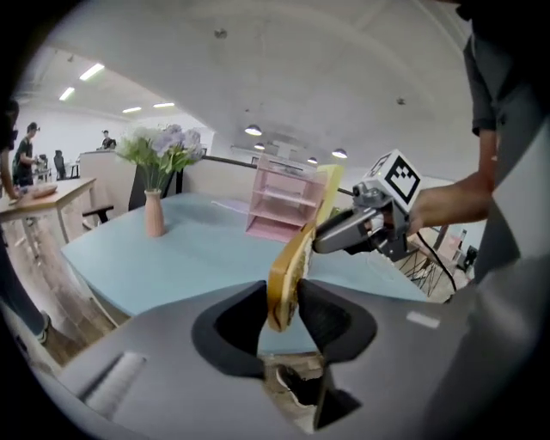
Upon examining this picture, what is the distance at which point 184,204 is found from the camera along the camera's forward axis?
586mm

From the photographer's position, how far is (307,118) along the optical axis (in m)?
3.51

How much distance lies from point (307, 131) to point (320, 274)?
5332mm

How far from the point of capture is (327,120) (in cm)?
333.0

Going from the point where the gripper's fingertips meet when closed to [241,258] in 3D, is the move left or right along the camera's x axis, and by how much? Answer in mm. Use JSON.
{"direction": "left", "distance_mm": 103}

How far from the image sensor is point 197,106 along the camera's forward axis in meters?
2.29

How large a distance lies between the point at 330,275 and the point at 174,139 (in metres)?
0.53

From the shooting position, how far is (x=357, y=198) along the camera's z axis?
208 millimetres

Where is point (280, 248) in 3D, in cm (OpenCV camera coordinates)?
(1.6, 10.9, 44.1)

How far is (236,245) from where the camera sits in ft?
1.29

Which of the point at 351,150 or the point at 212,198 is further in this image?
the point at 351,150

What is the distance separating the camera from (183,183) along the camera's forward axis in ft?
2.60

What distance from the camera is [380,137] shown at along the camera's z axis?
302.7 cm

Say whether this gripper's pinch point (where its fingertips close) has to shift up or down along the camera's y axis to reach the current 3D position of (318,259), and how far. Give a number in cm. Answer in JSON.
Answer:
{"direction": "down", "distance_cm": 8.0}

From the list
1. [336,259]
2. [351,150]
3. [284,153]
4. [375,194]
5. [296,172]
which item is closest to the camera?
[375,194]

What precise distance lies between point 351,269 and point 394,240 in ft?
0.79

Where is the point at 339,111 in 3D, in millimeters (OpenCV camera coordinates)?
(1723, -2911, 2751)

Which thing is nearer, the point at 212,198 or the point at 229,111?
the point at 212,198

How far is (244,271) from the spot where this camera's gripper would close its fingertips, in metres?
0.22

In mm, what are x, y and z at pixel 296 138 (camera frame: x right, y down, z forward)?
(898, -3397, 5057)

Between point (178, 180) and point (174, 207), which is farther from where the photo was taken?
point (178, 180)

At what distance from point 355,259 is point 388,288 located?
6.24 inches

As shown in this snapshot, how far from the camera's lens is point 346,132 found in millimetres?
3583

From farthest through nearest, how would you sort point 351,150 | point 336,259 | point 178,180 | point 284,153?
point 284,153, point 351,150, point 178,180, point 336,259

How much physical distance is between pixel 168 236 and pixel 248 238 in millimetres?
263

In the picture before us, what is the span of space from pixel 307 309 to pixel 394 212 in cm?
17.6

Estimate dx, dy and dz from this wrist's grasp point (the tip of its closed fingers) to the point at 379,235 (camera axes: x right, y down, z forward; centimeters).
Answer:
(16.4, -2.4, 7.2)
